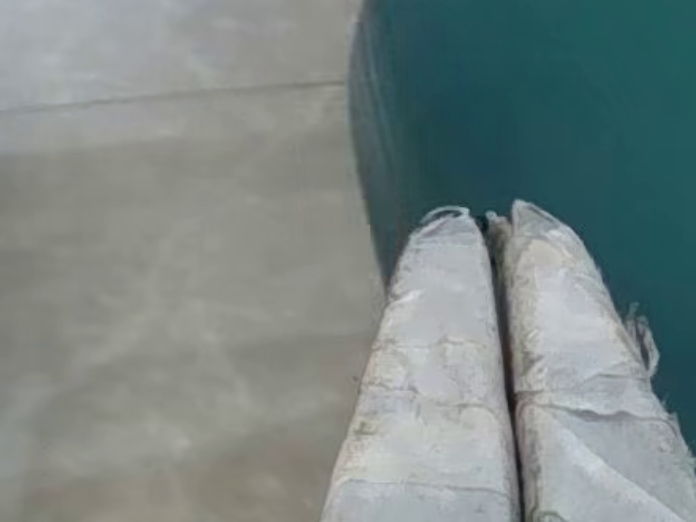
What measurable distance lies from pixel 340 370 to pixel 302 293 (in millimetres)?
99

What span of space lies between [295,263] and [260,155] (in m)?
0.155

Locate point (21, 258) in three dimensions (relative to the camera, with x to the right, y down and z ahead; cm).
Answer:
(-31.6, -0.2, 101.7)

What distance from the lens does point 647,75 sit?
25.4 cm

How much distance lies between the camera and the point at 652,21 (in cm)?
26.7

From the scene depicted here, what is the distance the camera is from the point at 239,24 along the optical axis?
125.7 centimetres

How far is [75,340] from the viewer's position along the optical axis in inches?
37.59

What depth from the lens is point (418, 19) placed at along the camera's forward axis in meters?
0.278

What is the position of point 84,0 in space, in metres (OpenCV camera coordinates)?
(-0.319, -0.317, 1.286)

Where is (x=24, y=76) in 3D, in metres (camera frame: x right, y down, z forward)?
(-0.364, -0.208, 1.192)

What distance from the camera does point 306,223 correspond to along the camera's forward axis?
1046 mm

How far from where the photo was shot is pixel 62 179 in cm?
108.8

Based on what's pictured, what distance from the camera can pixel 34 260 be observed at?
101.7 centimetres

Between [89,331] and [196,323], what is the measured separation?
98 millimetres

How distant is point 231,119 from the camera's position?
3.766ft

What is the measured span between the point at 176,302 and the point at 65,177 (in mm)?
210
